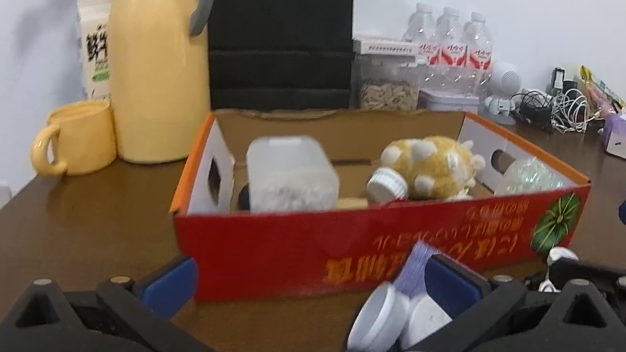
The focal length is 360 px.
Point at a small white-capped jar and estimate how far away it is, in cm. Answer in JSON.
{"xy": [386, 185], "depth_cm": 32.0}
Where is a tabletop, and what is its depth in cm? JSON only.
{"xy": [73, 232], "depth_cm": 28.1}
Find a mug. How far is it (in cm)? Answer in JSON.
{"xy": [78, 136], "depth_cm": 37.7}
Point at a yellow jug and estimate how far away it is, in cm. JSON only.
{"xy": [160, 65], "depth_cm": 39.0}
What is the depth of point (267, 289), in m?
0.219
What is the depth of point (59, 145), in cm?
37.0
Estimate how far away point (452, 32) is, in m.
0.647
